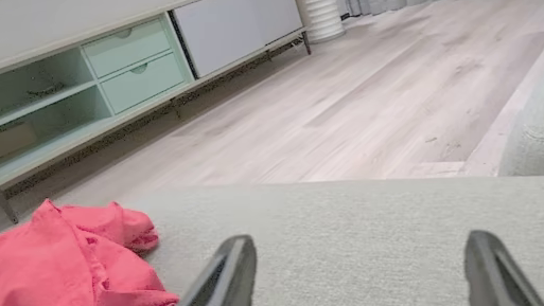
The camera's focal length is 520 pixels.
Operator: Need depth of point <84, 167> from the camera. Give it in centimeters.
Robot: The estimated depth of point <84, 167> from the camera is 235.2 cm.
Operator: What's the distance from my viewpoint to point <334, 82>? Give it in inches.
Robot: The camera is separated from point <334, 82> by 93.5 in.
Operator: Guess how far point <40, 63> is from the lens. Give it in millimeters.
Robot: Point <40, 63> is at a depth of 2268 mm.
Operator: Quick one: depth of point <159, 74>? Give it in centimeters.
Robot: The distance between the lens and point <159, 74> is 236.8 cm.
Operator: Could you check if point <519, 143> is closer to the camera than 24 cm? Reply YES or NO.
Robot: NO
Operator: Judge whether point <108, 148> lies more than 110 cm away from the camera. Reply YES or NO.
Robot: YES
